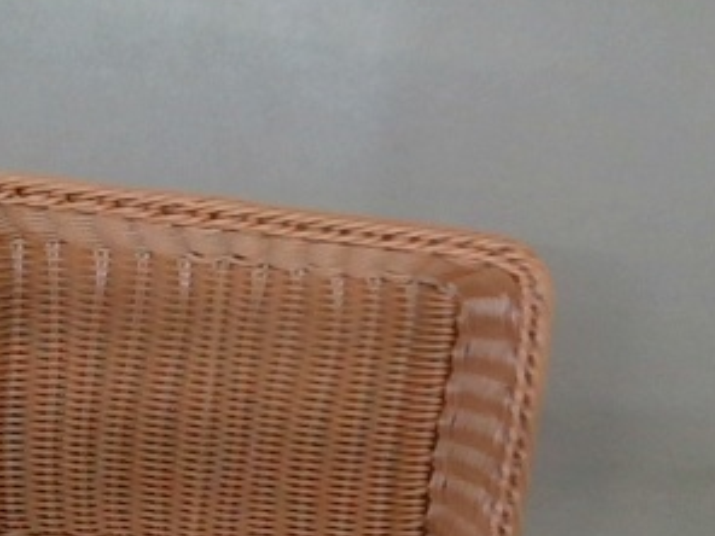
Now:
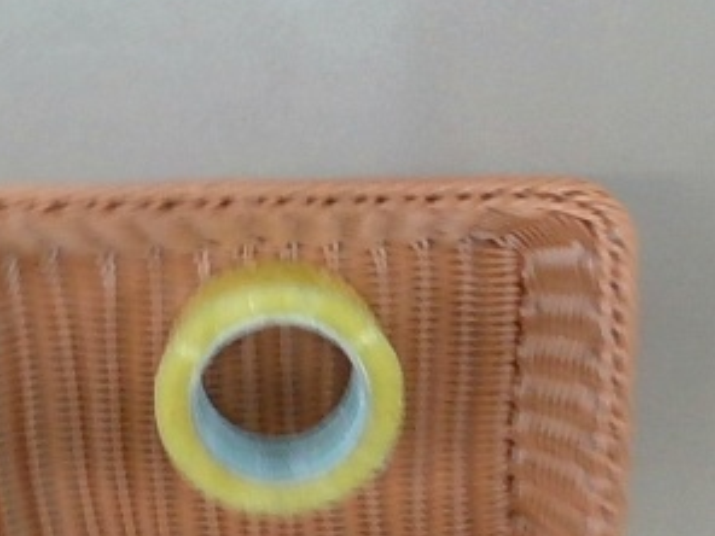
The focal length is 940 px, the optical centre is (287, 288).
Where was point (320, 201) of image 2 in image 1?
[293, 226]
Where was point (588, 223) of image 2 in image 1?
[515, 277]
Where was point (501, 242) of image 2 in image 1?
[442, 288]
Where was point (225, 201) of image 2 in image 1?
[213, 215]
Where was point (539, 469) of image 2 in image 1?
[452, 492]
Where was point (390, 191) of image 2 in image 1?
[353, 226]
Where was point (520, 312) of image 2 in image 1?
[451, 352]
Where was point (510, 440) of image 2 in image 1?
[430, 465]
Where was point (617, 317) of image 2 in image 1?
[530, 361]
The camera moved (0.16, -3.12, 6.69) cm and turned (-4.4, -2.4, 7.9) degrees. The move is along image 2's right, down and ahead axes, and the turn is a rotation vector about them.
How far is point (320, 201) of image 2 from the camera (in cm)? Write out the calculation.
Same point in image 1: (293, 226)
Lens distortion: small
Without the rotation = (293, 226) rotated by (4.4, 2.4, -7.9) degrees = (319, 150)
Disparity in y = 150 - 201 = -51 px
Pixels from centre = 150 - 288 = -138 px
Depth = (focal length · move down - pixels from centre · move ahead) / disparity = (940 · (-3.12) - (-138) · 6.69) / (-51) = (-2932.8 - (-923.22)) / (-51) = -2009.58 / (-51) = 39.4 cm
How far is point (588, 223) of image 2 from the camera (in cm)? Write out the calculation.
Same point in image 1: (515, 277)
Lens distortion: small
Without the rotation = (515, 277) rotated by (4.4, 2.4, -7.9) degrees = (550, 170)
Disparity in y = 170 - 223 = -53 px
Pixels from centre = 170 - 288 = -118 px
Depth = (focal length · move down - pixels from centre · move ahead) / disparity = (940 · (-3.12) - (-118) · 6.69) / (-53) = (-2932.8 - (-789.42)) / (-53) = -2143.38 / (-53) = 40.4 cm
